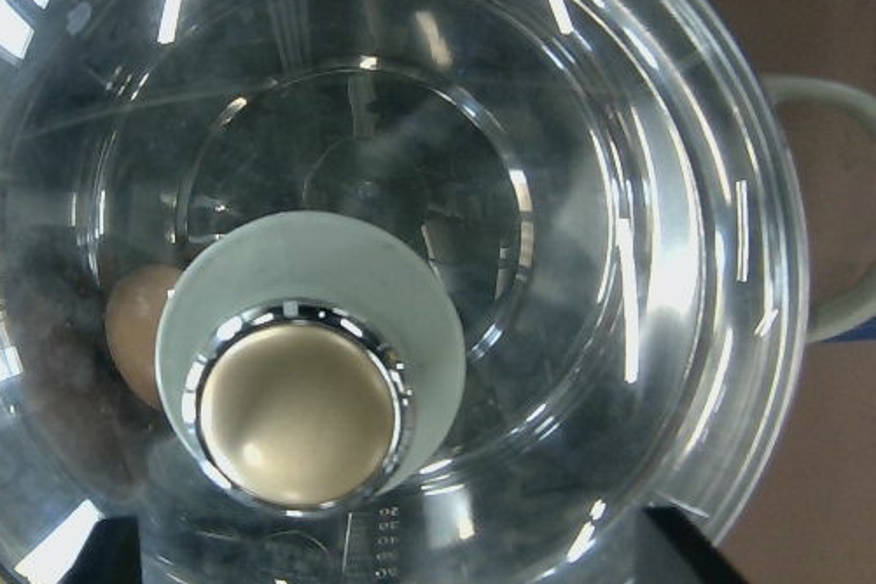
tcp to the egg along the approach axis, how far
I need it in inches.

4.9

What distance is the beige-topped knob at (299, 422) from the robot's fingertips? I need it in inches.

1.2

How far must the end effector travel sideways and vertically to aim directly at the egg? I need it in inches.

3.0 to the left, 1.0 up

